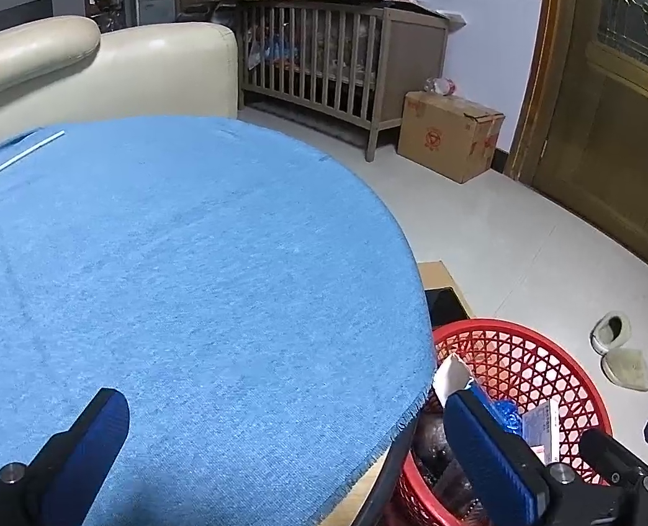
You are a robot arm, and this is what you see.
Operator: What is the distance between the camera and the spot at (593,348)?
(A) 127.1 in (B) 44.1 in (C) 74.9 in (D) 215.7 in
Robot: B
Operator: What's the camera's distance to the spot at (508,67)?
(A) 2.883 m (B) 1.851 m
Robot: B
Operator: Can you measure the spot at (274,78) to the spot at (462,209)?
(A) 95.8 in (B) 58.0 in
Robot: B
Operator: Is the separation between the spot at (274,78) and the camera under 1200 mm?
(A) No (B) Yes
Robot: A
